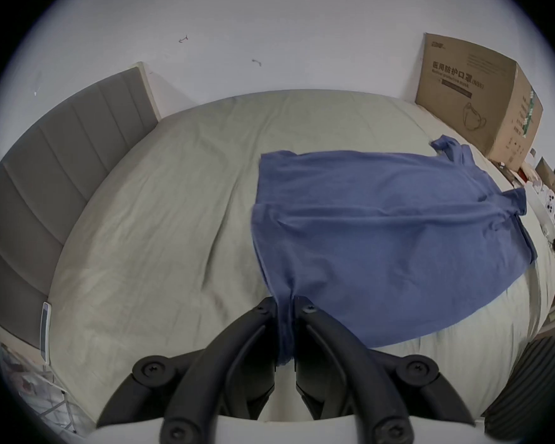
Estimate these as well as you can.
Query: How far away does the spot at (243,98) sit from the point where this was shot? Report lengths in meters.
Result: I'd estimate 0.696 m.
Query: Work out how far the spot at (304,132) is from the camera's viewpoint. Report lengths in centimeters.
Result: I'd estimate 38.2 cm.
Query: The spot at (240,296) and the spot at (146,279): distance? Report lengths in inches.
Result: Close to 5.4 in.
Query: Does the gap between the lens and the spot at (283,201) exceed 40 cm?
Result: no
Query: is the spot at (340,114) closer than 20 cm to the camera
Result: no
